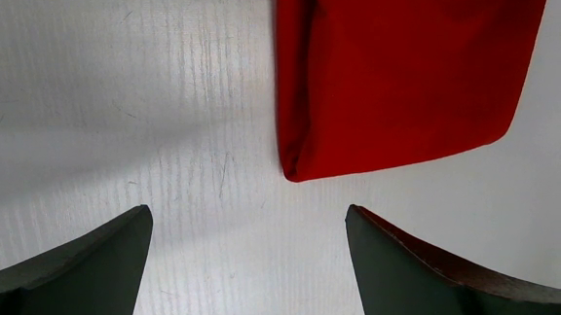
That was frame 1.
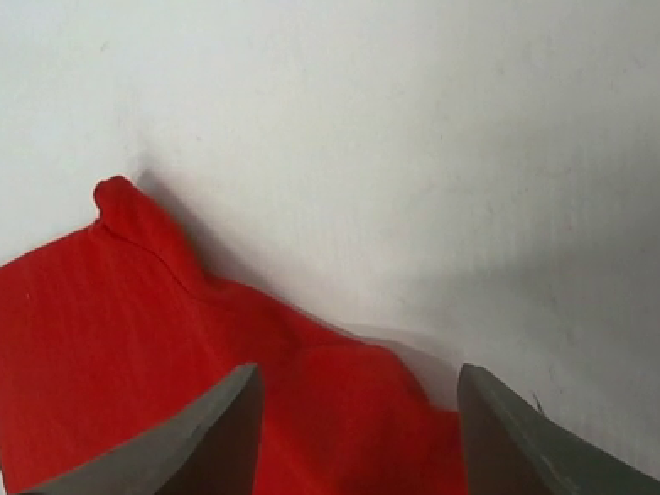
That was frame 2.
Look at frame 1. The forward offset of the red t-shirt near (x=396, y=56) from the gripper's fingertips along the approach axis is 86 mm.
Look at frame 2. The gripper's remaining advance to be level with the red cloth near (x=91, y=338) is 145 mm.
